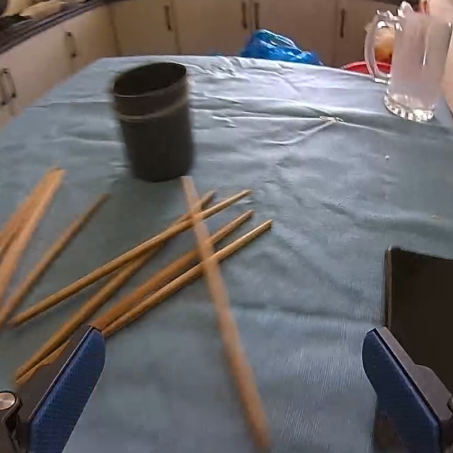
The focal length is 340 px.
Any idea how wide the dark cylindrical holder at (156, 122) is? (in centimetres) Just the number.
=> 6.9
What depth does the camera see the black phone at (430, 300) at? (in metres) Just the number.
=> 0.223
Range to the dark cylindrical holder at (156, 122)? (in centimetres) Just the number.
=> 29.0
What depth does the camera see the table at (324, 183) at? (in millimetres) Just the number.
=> 330
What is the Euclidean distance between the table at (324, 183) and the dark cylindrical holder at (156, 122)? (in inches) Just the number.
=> 6.7
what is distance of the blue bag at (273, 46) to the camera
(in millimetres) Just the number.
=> 868
